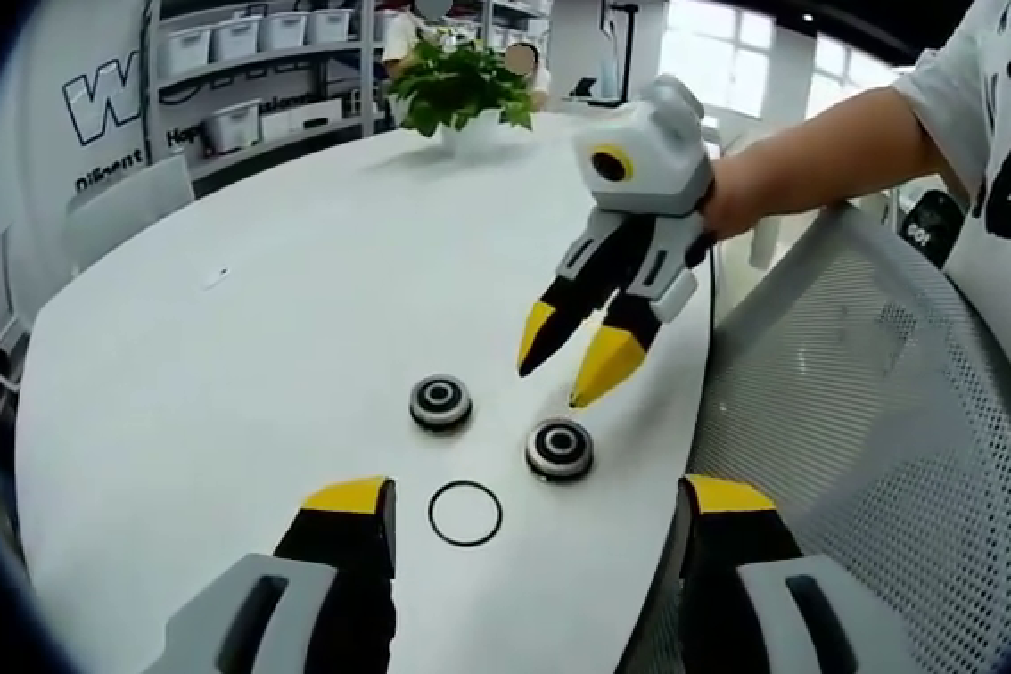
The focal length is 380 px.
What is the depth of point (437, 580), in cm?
15.7
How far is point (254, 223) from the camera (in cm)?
50.8
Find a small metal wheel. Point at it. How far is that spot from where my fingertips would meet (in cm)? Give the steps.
Where the fingertips would meet: at (564, 486), depth ≈ 11.6 cm
Small metal wheel: at (558, 446), depth ≈ 21.9 cm
Forward = object depth - fingertip depth = 21.9 - 11.6 = 10.3 cm
Right of the fingertips ≈ 0.0 cm
Down from the fingertips ≈ 2.5 cm
Total distance = √(forward² + right² + down²) = √(10.3² + 0.0² + 2.5²) = 10.6 cm
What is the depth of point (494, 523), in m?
0.19
